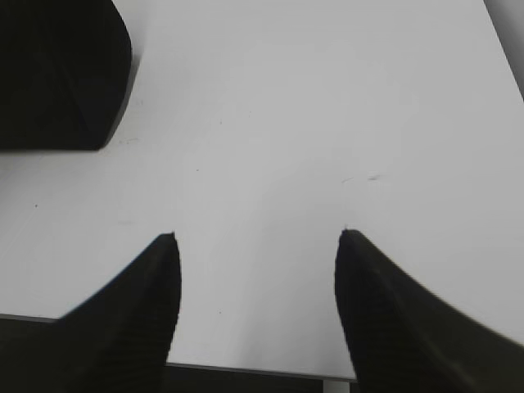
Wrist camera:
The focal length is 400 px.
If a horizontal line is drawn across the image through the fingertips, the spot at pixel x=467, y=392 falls below it.
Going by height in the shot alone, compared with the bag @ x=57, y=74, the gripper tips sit lower.
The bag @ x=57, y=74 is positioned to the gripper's left.
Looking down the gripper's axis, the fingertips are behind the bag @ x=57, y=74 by 0.25m.
